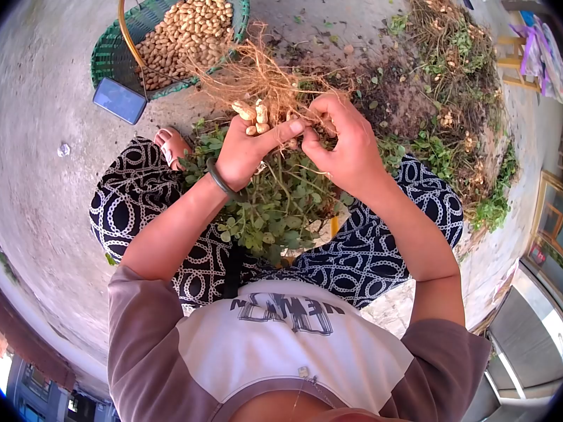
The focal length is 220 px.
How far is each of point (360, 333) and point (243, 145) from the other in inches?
10.32

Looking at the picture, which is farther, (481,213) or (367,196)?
(481,213)

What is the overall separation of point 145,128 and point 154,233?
597mm

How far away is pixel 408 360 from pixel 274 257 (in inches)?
14.03

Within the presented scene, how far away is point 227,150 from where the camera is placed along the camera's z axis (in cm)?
23.6

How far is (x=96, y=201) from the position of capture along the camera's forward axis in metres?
0.248

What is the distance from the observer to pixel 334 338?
8.76 inches

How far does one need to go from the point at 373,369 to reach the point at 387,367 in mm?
17

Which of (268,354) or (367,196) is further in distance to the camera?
(367,196)

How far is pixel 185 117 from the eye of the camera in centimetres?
62.4

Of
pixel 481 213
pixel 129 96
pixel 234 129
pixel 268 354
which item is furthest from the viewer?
pixel 481 213

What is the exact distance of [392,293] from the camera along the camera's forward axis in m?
1.243

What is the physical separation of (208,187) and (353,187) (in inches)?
6.58

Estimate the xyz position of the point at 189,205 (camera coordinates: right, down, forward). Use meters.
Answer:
(-0.113, -0.006, 0.250)

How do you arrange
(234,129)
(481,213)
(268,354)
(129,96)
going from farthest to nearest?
1. (481,213)
2. (129,96)
3. (234,129)
4. (268,354)

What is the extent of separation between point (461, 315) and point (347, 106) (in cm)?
34.1

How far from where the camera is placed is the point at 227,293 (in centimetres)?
39.4

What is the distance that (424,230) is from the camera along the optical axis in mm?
247

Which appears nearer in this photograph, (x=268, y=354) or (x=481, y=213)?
(x=268, y=354)

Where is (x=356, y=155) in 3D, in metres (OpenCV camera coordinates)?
(0.076, -0.056, 0.207)

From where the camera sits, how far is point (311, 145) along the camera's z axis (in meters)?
0.233

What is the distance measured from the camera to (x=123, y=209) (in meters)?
0.261

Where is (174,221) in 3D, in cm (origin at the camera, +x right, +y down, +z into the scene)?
(-13.6, 1.4, 25.2)
